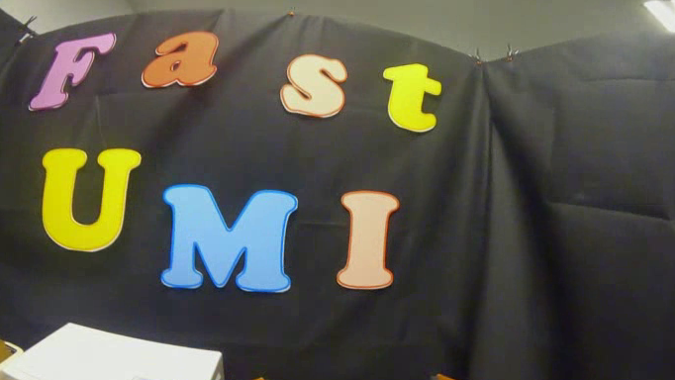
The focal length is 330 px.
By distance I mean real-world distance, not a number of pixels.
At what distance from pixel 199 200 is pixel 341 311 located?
0.487 m

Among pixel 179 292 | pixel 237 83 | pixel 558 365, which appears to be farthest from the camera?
pixel 237 83

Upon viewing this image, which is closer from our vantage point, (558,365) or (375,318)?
(558,365)

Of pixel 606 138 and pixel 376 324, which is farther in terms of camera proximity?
pixel 376 324

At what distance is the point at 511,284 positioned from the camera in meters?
0.660

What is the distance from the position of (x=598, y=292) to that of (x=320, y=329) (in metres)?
0.680

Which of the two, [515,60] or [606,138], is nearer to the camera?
[606,138]

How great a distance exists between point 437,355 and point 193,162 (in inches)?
35.51

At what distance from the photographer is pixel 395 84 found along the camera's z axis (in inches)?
36.60

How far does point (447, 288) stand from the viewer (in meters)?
0.798

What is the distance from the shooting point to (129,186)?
69.9 cm

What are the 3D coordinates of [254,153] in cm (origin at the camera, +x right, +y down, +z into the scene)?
(-20.9, -11.0, 79.0)

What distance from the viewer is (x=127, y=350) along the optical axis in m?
0.441

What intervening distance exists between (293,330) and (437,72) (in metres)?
1.016

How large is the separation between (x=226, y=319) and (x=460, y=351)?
649 millimetres

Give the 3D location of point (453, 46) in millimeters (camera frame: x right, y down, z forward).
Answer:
(439, -675, 1083)

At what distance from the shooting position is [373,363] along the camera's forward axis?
0.737m

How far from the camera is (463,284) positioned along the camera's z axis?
0.781 m

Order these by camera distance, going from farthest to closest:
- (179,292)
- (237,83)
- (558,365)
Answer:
(237,83), (179,292), (558,365)

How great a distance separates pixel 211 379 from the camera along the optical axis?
16.56 inches

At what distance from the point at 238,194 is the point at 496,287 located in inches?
27.50

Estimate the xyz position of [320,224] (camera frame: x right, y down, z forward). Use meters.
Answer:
(-0.044, 0.097, 0.793)

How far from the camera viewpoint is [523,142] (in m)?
0.779
